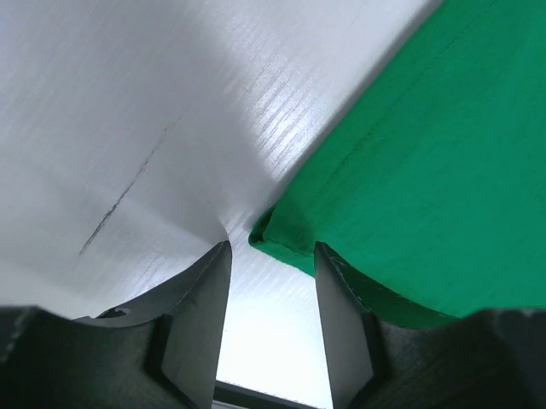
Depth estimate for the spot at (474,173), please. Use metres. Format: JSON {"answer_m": 0.166}
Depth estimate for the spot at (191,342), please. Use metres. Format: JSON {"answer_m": 0.083}
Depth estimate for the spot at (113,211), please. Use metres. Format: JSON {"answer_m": 0.125}
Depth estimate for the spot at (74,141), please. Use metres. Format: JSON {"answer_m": 0.111}
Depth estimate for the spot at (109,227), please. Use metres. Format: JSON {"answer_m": 0.128}
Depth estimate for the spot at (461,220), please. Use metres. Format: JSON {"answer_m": 0.180}
